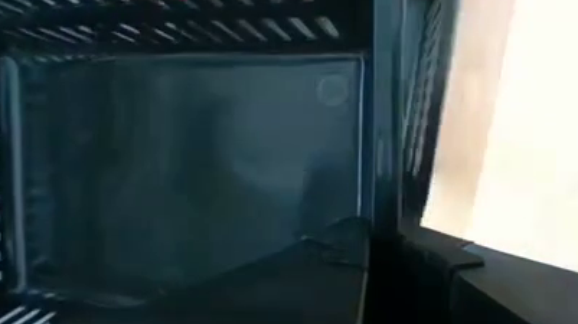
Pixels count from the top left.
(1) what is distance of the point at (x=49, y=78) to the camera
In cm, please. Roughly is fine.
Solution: 25cm, roughly.
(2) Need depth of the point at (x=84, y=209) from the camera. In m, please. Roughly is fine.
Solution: Close to 0.25m.
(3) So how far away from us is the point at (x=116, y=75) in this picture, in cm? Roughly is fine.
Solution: Somewhere near 24cm.
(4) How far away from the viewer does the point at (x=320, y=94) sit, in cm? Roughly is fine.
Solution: About 20cm.
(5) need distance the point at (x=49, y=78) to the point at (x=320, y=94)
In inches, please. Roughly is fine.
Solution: 6in
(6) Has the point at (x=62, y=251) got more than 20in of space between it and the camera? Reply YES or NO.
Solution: NO.
